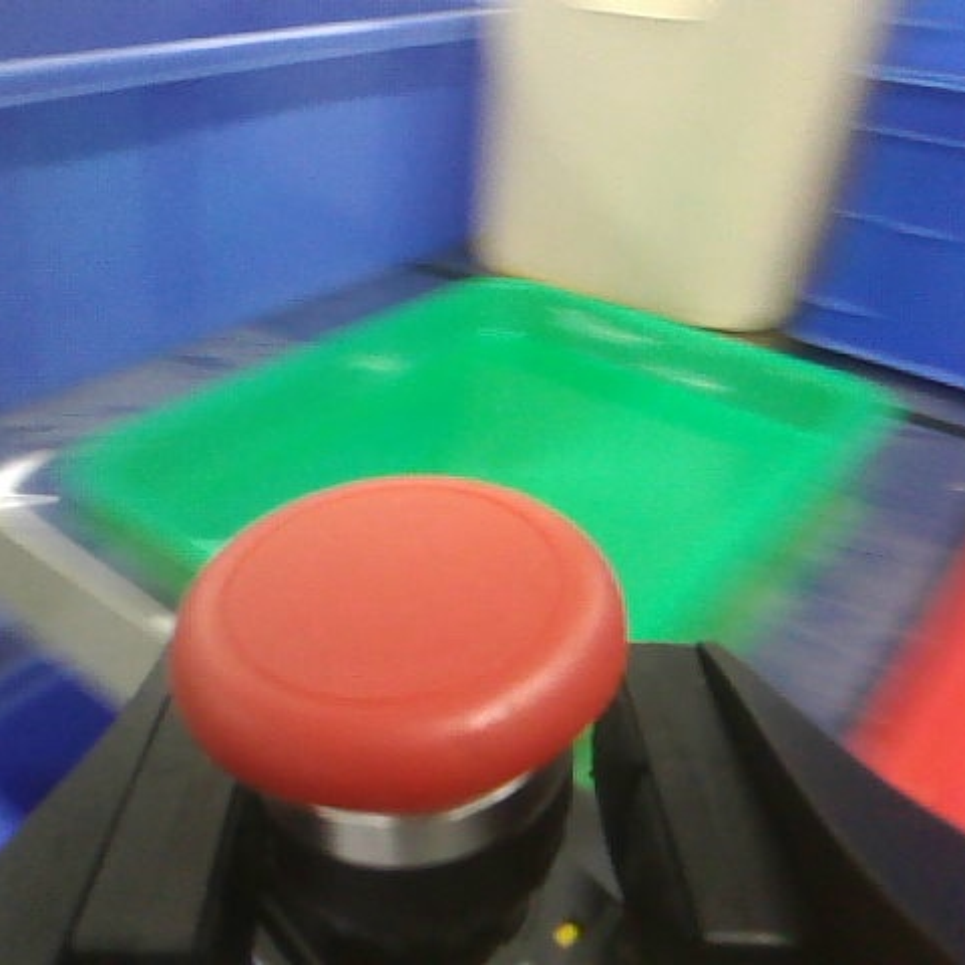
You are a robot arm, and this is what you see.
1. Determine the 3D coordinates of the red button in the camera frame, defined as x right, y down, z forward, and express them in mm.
(-4, 16, 84)
